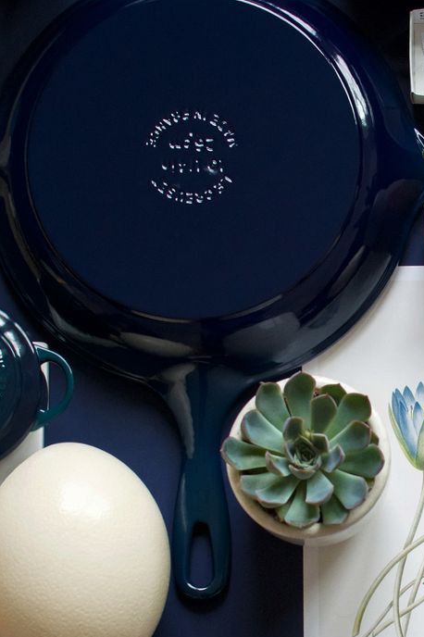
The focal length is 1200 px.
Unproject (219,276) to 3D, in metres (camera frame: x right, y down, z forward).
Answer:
(0.01, -0.04, 1.04)

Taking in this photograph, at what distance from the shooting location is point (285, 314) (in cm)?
104

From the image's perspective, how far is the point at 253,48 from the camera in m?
1.06

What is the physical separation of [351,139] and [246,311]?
0.58ft

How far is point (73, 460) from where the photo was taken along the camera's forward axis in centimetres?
97

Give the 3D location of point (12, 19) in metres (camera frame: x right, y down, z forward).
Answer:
(-0.18, -0.28, 1.12)

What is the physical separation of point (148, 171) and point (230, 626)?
403 mm

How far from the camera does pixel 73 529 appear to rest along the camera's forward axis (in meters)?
0.93

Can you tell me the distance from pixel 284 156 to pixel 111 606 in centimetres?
41

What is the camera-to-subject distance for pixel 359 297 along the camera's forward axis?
1046mm

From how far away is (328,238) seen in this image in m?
1.03

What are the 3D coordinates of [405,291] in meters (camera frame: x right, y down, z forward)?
(0.17, -0.02, 1.06)

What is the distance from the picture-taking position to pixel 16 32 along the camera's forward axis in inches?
44.0

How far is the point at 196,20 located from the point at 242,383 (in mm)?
324

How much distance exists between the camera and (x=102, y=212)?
1.05 meters

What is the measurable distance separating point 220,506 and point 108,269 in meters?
0.23

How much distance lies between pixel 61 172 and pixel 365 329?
0.99 feet

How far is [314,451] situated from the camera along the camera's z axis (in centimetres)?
91
